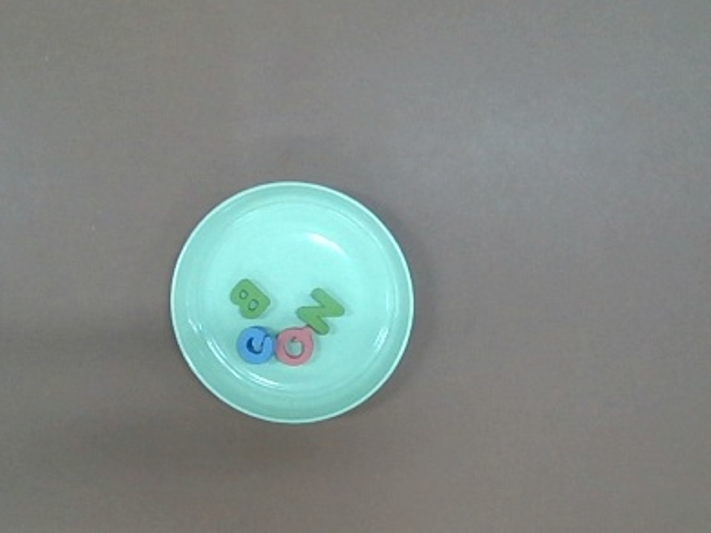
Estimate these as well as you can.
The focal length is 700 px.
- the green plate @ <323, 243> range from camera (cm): 59
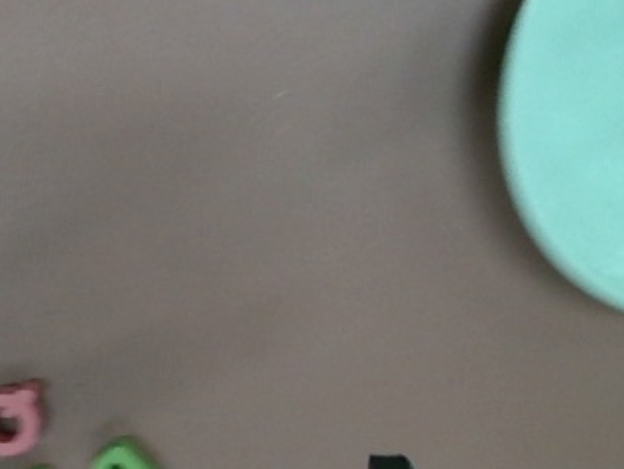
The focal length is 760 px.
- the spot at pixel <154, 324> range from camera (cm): 34
